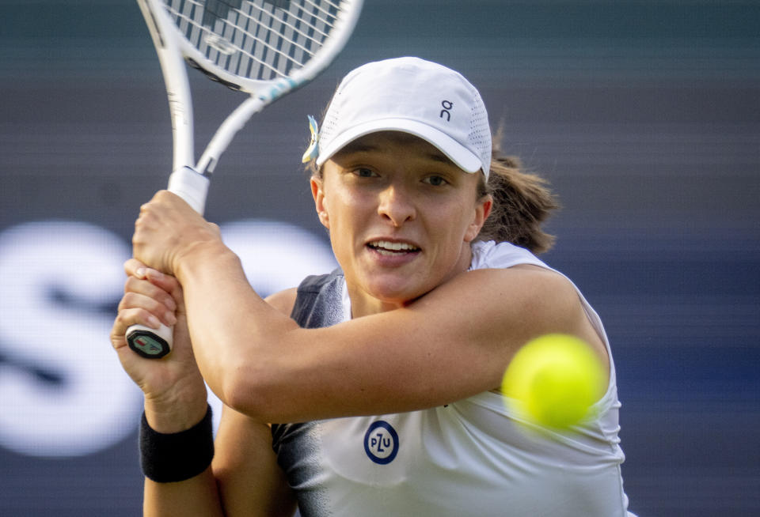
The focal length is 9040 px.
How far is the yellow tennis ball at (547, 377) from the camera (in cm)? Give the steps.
Opposite edges: (500, 385), (606, 385)
True span ≈ 9.6 cm
Span in pixels = 606 − 500 = 106 px
Distance = focal length × true span ÷ span in pixels = 9040 × 9.6 ÷ 106 = 818.7 cm
